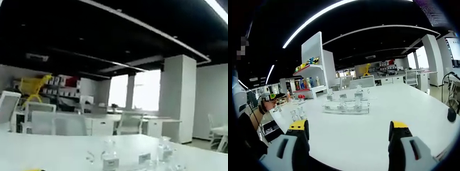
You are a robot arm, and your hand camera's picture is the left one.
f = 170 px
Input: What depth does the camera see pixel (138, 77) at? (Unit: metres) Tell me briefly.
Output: It's roughly 6.60 metres from the lens.
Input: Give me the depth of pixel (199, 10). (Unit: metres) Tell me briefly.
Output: 2.80 metres or so.
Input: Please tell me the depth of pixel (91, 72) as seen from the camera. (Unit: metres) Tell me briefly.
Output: Around 6.91 metres.
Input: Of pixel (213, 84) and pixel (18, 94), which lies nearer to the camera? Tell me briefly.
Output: It looks like pixel (18, 94) is nearer.
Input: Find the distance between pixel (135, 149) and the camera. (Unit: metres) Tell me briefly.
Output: 0.98 metres from the camera.
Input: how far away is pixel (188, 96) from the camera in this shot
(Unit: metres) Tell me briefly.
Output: Pixel (188, 96) sits about 4.58 metres away.
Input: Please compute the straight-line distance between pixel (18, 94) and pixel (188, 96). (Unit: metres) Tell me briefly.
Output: The distance is about 4.37 metres.
